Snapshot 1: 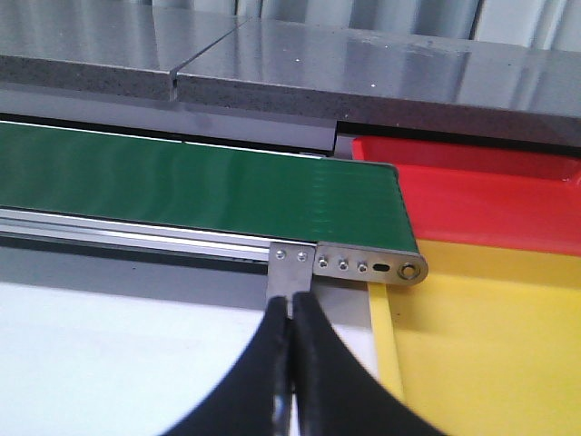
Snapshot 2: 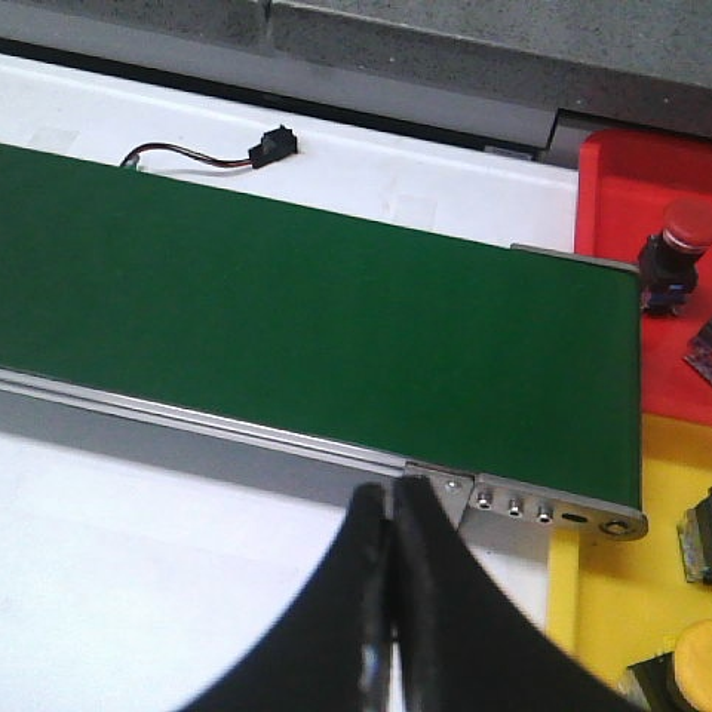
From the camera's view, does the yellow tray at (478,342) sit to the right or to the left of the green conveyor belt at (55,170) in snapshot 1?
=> right
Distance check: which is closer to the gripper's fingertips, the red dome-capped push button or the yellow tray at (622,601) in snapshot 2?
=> the yellow tray
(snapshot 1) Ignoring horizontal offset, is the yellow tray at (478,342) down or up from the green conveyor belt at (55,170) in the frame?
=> down
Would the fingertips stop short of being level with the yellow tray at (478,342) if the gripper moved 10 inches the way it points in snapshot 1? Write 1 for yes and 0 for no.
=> 0
